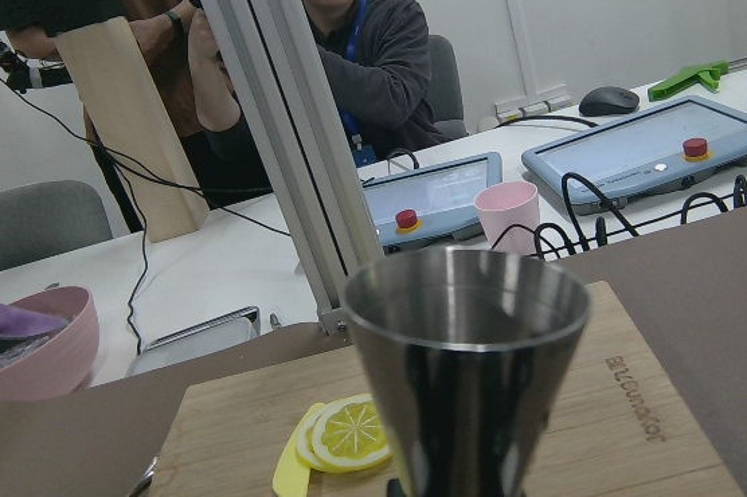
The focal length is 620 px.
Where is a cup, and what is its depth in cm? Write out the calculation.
Position in the image: (505, 204)
Edges: (478, 218), (539, 218)
Size in pixels = 539 − 478 = 61 px
Actual size ≈ 6.8 cm
Distance from the camera = focal length × actual size ÷ size in pixels = 620 × 6.8 ÷ 61 = 69.1 cm
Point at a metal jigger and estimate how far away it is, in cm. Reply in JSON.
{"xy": [466, 335], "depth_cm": 13.7}
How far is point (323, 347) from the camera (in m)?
0.501
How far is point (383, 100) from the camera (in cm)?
119.8
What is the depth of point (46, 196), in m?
1.259
